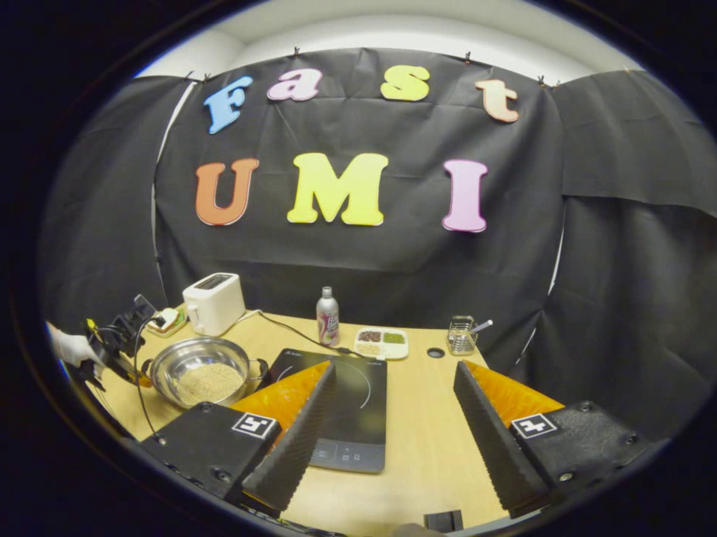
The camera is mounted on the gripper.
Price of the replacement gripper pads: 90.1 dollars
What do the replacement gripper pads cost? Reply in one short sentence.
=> The replacement gripper pads cost 90.1 dollars.
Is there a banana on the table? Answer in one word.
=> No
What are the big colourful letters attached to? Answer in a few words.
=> A black curtain
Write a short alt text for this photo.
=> Robot gripper over a table with cooking equipment
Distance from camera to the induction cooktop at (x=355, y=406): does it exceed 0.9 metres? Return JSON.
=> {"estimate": false}
